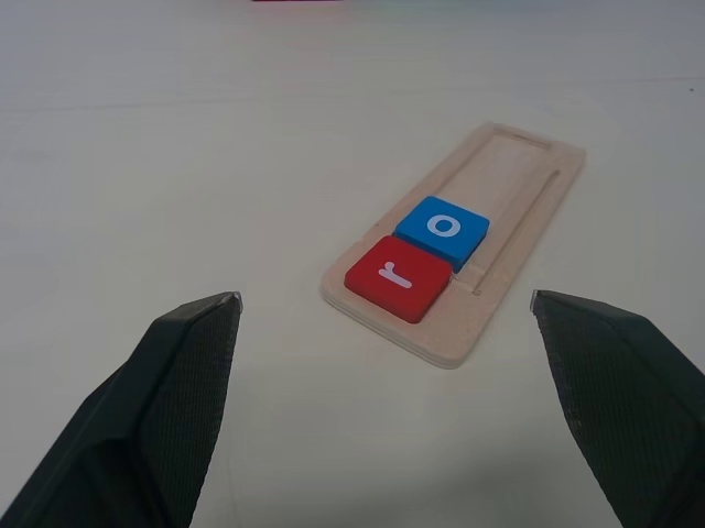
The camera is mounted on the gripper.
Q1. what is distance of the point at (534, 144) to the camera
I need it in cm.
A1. 25.7 cm

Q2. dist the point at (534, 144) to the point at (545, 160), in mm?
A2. 16 mm

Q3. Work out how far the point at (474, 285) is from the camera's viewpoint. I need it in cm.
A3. 17.5 cm

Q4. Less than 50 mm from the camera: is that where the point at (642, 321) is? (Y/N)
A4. N

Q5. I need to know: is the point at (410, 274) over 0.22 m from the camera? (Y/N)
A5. N

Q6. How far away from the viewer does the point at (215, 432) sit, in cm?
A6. 8.5 cm

